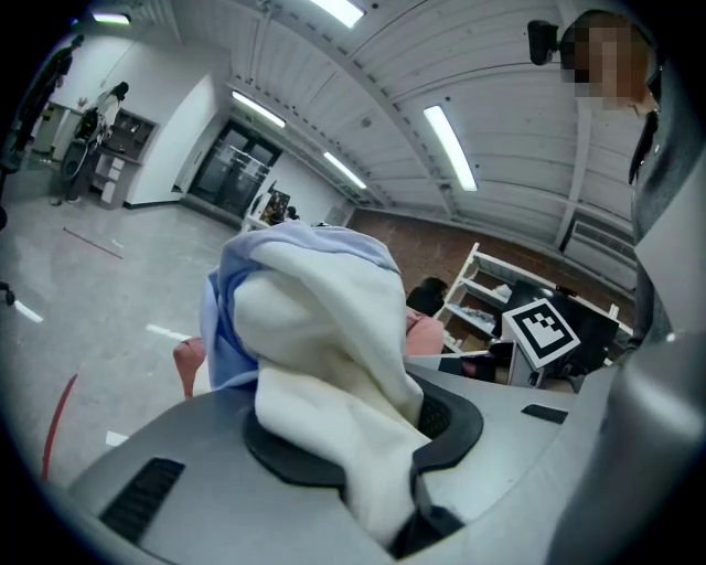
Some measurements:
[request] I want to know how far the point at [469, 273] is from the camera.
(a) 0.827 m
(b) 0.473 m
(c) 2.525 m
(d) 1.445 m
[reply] c
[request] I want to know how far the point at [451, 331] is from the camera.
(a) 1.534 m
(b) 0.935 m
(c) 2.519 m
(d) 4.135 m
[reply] c
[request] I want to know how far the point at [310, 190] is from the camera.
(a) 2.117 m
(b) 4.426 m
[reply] b
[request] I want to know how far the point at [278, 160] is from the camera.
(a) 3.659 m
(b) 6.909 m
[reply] a
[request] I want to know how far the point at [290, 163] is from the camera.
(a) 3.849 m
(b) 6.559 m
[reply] a
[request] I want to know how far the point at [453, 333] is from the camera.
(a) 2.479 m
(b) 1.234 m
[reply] a
